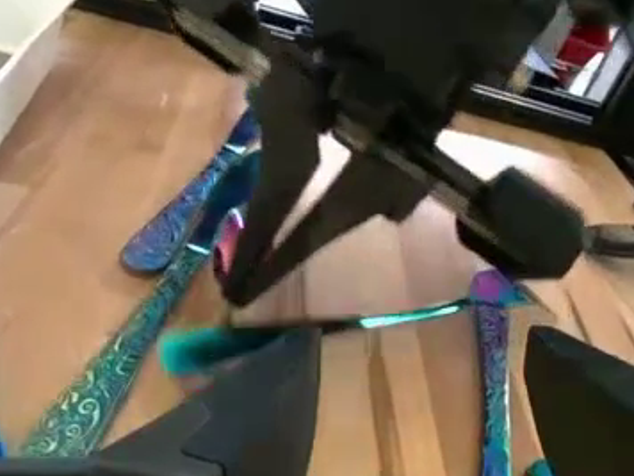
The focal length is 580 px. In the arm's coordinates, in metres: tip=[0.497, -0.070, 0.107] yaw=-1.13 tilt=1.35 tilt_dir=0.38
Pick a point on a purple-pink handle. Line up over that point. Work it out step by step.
Purple-pink handle: at (488, 410)
Spot straight below the gripper: below the picture
Offset right in the picture ≈ 0.070 m
Offset up in the picture ≈ 0.082 m
Picture right, in the arm's axes = (cos(yaw), sin(yaw)) = (cos(-1.13), sin(-1.13)) = (0.427, -0.904)
Picture up, in the arm's axes = (-sin(yaw), cos(yaw)) = (0.904, 0.427)
Move = offset right × picture right + offset up × picture up = 0.070 × (0.427, -0.904) + 0.082 × (0.904, 0.427) = (0.104, -0.028) m
Goal = tip + move = (0.497, -0.070) + (0.104, -0.028) = (0.601, -0.098) m
Distance to move = √(0.104² + (-0.028)²) = 0.108 m
Already lined up (within 0.02 m)? 0.108 ≥ 0.02, so no
